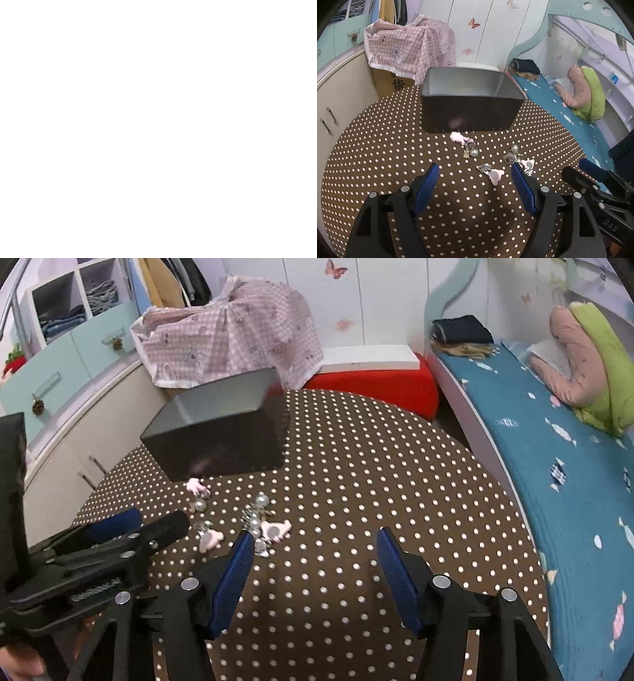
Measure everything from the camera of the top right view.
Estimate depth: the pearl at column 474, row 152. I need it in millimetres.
about 163 millimetres
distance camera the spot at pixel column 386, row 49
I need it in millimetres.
about 456 millimetres
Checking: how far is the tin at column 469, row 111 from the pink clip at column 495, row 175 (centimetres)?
about 9.0 centimetres
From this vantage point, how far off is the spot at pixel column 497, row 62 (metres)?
about 1.327 metres
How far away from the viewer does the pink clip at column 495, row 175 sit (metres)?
about 0.148 metres
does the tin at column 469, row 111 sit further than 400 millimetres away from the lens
no
